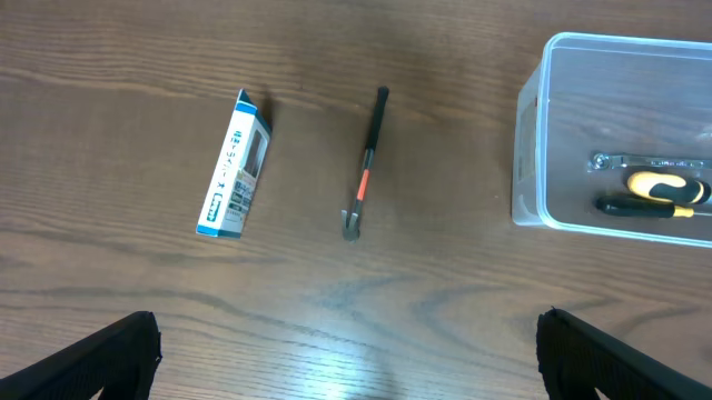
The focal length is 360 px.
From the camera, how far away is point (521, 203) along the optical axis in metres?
0.365

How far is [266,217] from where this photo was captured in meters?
0.416

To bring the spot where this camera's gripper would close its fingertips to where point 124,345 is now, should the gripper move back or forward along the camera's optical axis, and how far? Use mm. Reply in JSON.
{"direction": "back", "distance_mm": 22}

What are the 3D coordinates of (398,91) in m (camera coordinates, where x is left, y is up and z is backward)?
(-0.048, 0.131, -0.435)

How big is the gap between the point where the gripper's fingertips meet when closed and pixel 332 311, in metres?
0.315

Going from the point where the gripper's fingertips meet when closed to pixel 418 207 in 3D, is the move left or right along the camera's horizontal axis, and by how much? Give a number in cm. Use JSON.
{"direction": "right", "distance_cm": 6.9}

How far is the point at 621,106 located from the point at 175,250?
0.545 m

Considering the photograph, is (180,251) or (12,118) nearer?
(180,251)

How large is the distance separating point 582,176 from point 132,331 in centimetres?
45.0

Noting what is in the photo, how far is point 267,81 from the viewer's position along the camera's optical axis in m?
0.444

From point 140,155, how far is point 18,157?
154mm

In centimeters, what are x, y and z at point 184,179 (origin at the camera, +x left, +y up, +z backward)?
(20.7, 2.5, -42.7)

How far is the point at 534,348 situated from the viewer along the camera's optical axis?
3.52 inches

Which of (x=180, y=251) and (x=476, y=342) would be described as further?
(x=180, y=251)

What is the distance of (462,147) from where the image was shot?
421 millimetres

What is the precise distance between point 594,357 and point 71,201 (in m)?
0.529

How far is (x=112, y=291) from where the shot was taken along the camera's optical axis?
16.07 inches

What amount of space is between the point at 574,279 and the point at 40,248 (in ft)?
2.003

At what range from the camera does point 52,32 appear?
1.530 ft

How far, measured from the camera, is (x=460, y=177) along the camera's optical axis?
1.363ft

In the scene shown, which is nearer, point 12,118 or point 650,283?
point 650,283

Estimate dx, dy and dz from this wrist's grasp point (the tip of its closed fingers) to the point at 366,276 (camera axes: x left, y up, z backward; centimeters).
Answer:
(-1.0, -5.0, -30.6)

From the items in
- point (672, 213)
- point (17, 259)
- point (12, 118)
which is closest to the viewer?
point (672, 213)

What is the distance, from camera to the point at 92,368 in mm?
69

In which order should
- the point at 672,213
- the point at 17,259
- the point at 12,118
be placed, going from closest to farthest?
1. the point at 672,213
2. the point at 17,259
3. the point at 12,118

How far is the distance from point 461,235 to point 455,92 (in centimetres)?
17.0

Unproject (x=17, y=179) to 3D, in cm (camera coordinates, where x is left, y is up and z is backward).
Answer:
(41.5, 2.6, -43.4)
